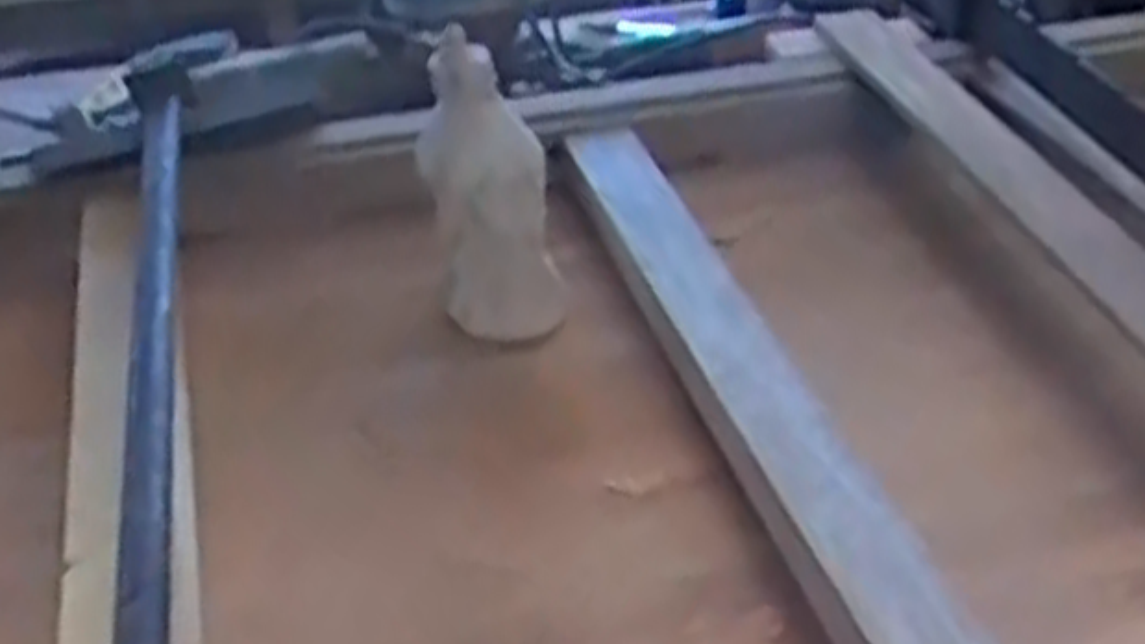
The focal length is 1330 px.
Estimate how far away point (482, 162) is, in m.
0.695
